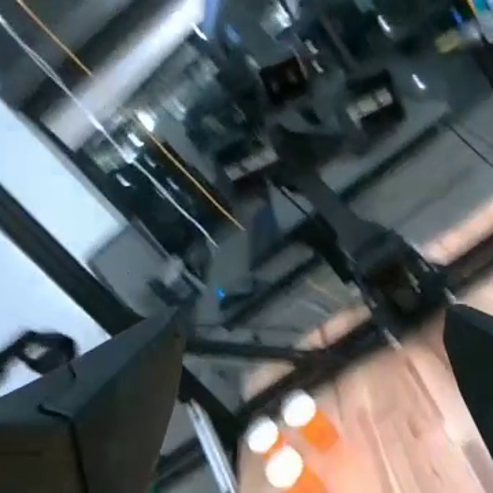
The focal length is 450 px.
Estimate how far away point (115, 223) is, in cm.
309.2
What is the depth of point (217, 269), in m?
1.394
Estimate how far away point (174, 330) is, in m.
0.095
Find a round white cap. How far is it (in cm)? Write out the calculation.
Position in the image: (262, 433)
Edge pixels: (249, 447), (274, 423)
Apparent span = sqrt((274 - 249)^2 + (447 - 423)^2) = 35 px
Physical span: about 4.5 cm
Depth = focal length * physical span / apparent span = 450 * 4.5 / 35 = 57.9 cm
